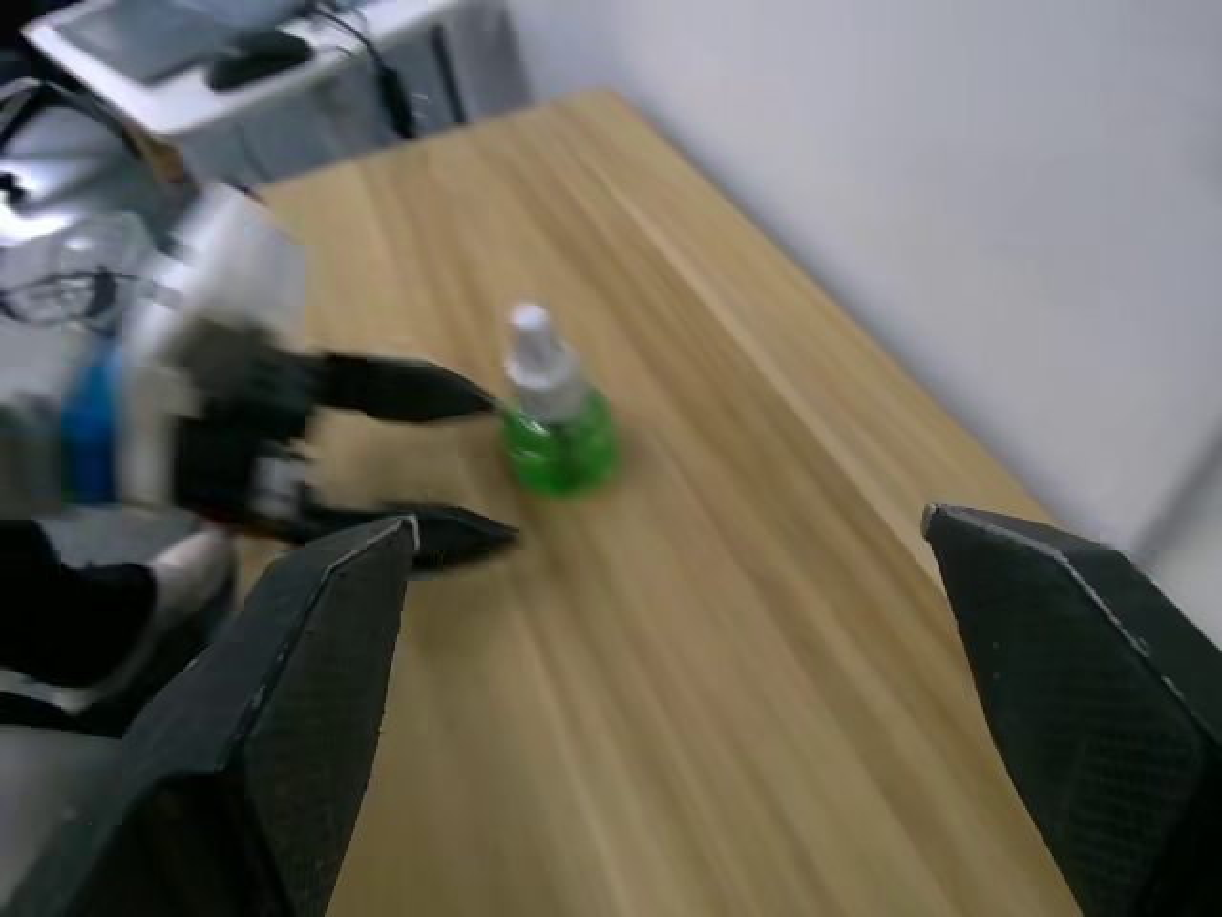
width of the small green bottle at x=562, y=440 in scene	4 cm.
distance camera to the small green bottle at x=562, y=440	32 cm.
